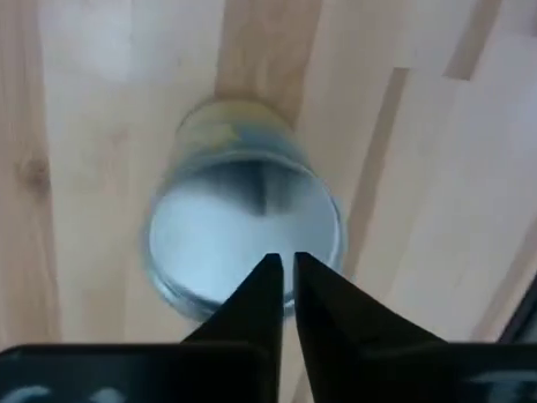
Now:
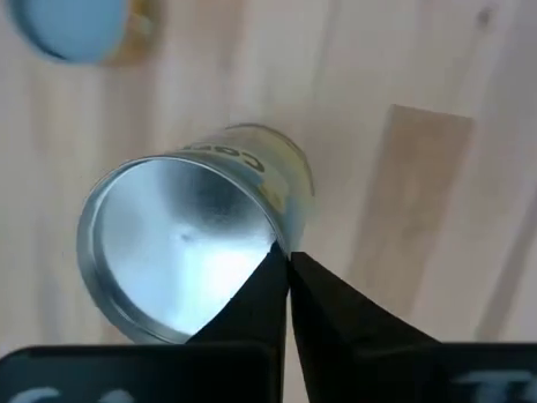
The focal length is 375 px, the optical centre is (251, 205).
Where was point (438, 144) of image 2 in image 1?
[285, 26]
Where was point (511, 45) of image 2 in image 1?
out of view
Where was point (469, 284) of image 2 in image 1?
[333, 185]
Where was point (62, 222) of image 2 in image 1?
out of view
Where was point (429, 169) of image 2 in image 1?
[278, 56]
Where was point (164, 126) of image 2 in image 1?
out of view
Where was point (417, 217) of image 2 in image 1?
[272, 114]
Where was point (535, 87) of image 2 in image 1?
out of view
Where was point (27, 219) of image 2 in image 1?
out of view
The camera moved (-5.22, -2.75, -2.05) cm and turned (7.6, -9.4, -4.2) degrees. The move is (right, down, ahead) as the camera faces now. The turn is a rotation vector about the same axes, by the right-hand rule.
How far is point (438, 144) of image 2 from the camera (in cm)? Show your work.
In image 1: (285, 26)
Lens distortion: small
Corrected for the turn = (285, 26) rotated by (-7.6, 9.4, 4.2) degrees = (356, 84)
Disparity in x = 356 - 438 = -82 px
Pixels from centre = 356 - 251 = 105 px
Depth = (focal length * move right - pixels from centre * move ahead) / disparity = (375 * (-5.22) - 105 * (-2.05)) / (-82) = (-1957.5 - (-215.25)) / (-82) = -1742.25 / (-82) = 21.2 cm
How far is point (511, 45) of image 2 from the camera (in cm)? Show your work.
In image 1: out of view, so can't triangulate
Depth by eye: about 19.1 cm
